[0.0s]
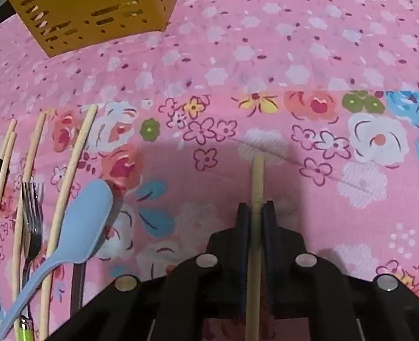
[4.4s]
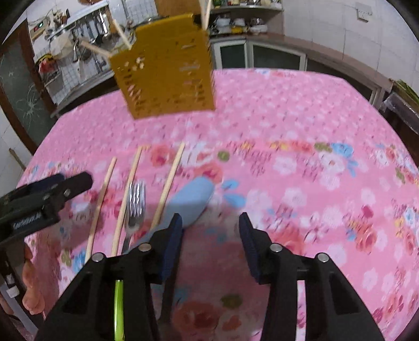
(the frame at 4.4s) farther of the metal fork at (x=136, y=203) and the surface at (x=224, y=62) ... the surface at (x=224, y=62)
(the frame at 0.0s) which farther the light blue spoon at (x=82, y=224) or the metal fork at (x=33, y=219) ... the metal fork
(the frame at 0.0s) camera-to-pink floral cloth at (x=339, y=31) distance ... 15.9 centimetres
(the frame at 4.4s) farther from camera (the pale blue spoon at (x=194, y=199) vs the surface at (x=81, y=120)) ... the surface at (x=81, y=120)
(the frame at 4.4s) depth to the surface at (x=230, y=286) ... 10.3 centimetres
